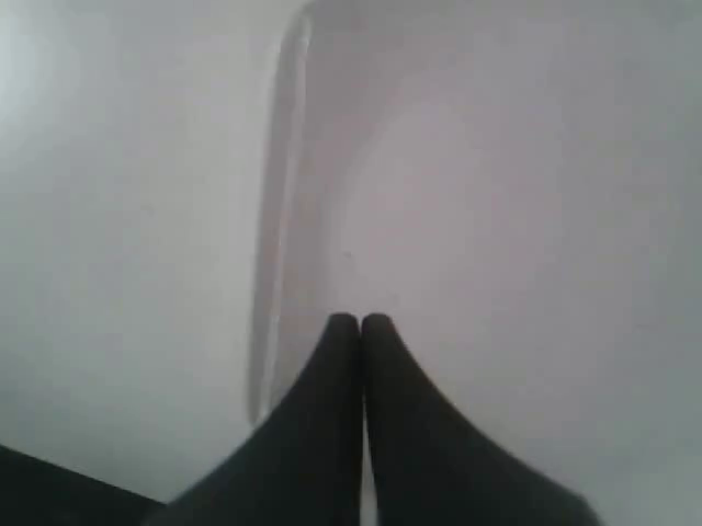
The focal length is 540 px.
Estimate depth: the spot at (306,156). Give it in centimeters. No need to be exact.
26 cm, roughly.
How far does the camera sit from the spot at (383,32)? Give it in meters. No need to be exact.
About 0.23 m from the camera.
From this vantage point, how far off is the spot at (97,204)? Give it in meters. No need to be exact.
0.31 m.
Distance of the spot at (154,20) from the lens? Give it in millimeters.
That's 279 mm.
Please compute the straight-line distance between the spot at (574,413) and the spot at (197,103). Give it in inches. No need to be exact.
Estimated: 9 in.
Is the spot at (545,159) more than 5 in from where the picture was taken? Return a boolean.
True
